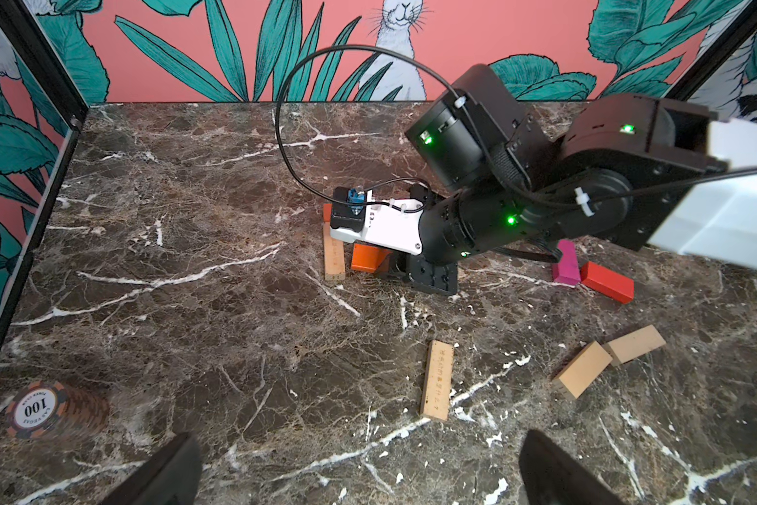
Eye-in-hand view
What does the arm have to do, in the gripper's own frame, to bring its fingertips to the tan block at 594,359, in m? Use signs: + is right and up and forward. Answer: [+0.273, -0.176, +0.227]
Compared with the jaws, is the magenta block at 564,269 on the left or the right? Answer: right
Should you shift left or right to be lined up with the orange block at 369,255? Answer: right
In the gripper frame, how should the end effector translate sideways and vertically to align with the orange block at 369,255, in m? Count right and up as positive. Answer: [+0.017, -0.092]
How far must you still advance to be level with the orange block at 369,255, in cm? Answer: 31.2
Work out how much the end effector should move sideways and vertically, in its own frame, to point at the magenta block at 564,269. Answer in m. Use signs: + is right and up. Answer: [+0.278, -0.118]
